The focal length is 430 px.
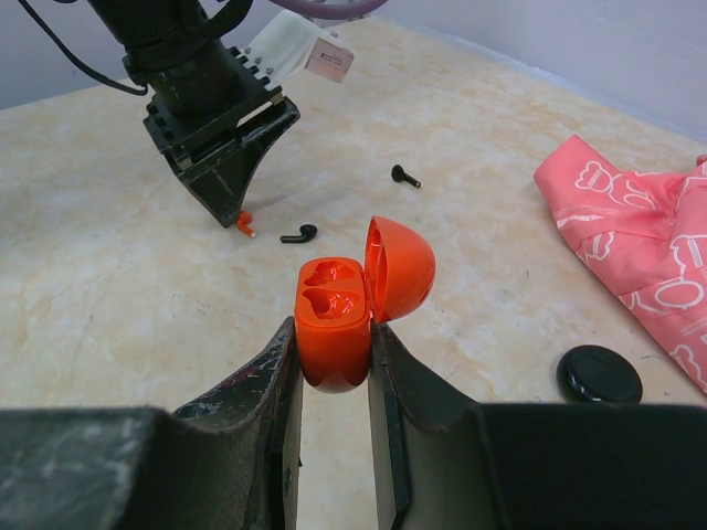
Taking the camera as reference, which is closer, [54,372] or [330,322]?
[330,322]

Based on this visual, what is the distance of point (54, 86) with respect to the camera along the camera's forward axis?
1.997 ft

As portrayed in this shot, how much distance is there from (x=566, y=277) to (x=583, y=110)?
12.49 inches

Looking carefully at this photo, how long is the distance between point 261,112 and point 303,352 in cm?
25.0

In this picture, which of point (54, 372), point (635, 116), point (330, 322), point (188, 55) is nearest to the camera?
point (330, 322)

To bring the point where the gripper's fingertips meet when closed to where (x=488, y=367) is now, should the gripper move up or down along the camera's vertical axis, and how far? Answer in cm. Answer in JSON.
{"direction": "down", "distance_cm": 4.6}

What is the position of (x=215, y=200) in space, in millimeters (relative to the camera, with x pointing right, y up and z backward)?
(-109, 54, -342)

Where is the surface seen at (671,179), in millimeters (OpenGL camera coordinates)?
(274, 77, -369)

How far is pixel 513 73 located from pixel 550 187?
0.337m

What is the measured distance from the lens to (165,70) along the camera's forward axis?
0.855 ft

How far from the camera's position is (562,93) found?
1.921 ft

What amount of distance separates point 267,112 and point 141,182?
190 millimetres

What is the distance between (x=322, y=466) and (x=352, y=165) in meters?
0.307

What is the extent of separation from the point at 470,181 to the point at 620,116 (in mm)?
264

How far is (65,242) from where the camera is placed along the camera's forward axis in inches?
14.51

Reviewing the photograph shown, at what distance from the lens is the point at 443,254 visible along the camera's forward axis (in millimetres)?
365

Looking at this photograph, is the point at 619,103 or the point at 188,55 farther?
the point at 619,103

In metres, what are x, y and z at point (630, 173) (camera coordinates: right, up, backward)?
(0.251, 0.086, -0.389)

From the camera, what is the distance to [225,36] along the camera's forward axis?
2.339ft

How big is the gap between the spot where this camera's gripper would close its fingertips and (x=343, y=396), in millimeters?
139

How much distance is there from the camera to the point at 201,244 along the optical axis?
368mm

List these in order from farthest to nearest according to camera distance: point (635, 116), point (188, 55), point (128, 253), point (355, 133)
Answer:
point (635, 116) > point (355, 133) > point (128, 253) > point (188, 55)

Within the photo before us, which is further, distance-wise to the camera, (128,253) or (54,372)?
(128,253)

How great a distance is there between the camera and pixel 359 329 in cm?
10.9

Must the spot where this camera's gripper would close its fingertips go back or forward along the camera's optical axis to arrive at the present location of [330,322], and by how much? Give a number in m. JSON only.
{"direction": "back", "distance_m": 0.040}

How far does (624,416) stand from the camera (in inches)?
1.34

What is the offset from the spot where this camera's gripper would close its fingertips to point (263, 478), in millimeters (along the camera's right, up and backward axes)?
(-11, -14, 80)
